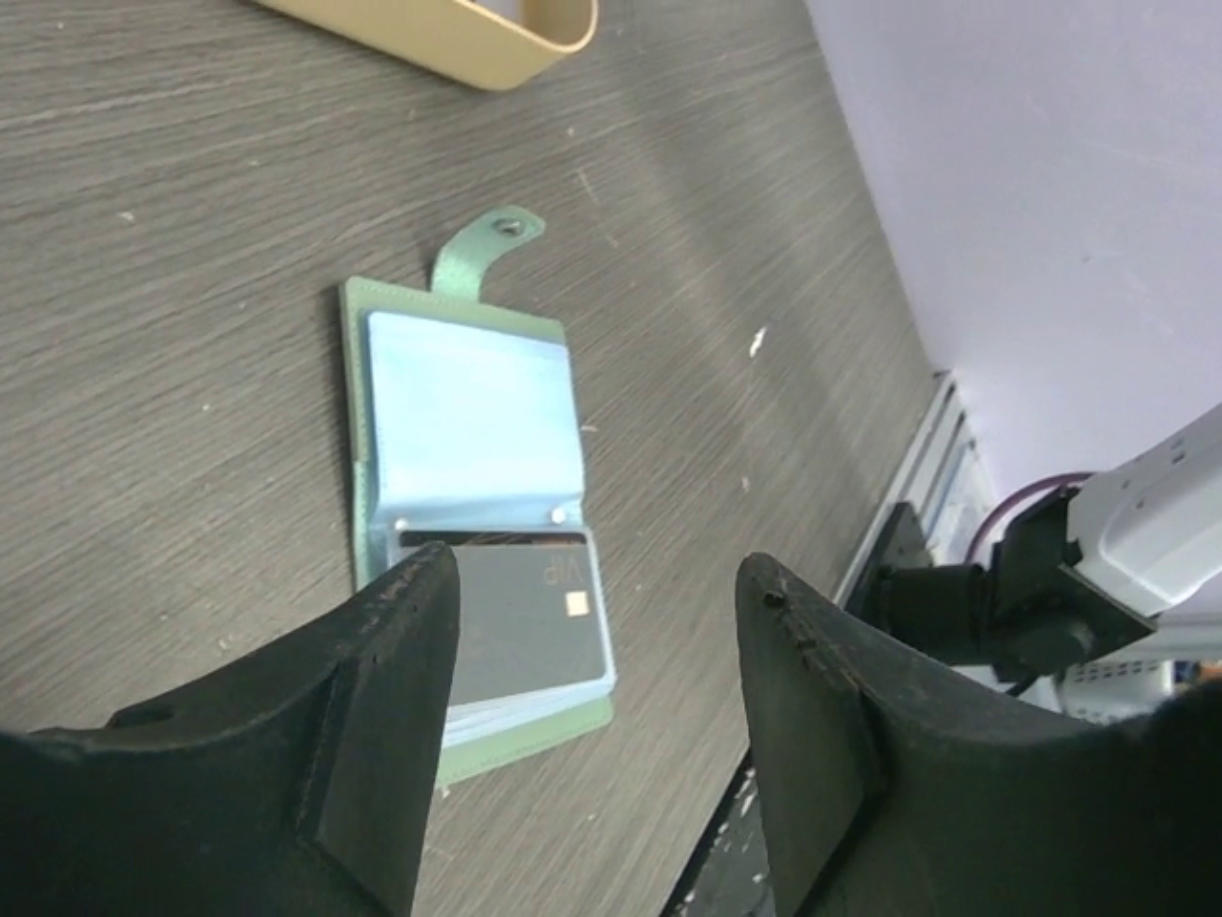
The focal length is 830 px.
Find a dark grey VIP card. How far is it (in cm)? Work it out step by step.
Pixel: (531, 602)
Endpoints: (492, 533), (522, 692)
Size in pixels = √((522 - 492)² + (692 - 533)²) = 162 px
True size ≈ 5.3 cm
Distance = focal length × true size / size in pixels = 830 × 5.3 / 162 = 27.2 cm
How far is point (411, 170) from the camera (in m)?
0.292
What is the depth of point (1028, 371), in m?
0.712
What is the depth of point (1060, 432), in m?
0.727
